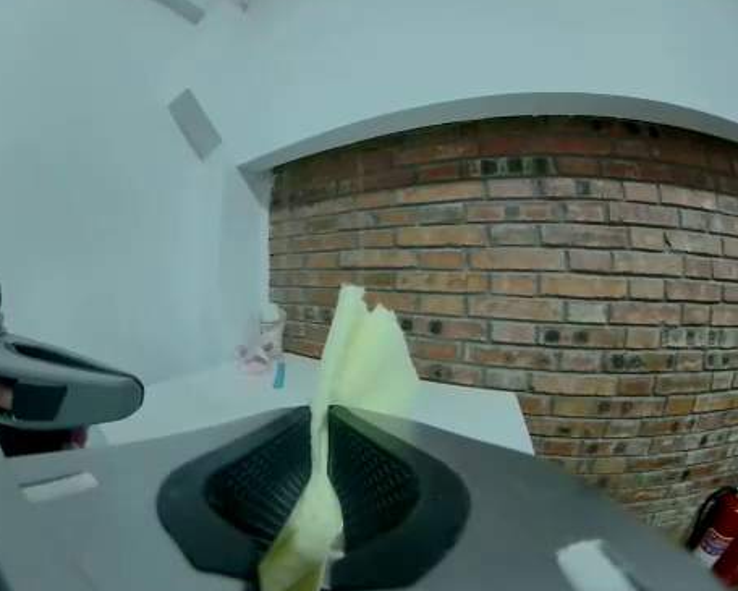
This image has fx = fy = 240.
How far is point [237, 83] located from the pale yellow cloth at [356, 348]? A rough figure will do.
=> 107 centimetres
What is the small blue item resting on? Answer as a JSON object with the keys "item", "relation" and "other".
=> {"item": "small blue item", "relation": "on", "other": "white table"}
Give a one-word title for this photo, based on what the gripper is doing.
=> Gripping
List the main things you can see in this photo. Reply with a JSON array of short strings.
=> ["brick wall", "white wall", "white table", "pale yellow cloth", "dark gripper", "clear cup", "pink crumpled item", "small blue item", "fire extinguisher"]
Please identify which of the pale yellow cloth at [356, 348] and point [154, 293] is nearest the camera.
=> the pale yellow cloth at [356, 348]
